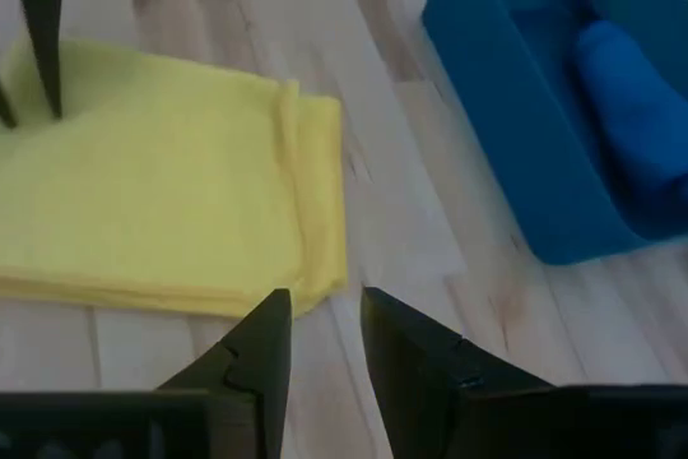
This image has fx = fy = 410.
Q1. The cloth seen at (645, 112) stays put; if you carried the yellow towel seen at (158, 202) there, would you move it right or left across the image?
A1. Right.

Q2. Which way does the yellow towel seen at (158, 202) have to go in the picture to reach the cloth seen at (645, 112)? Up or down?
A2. Up.

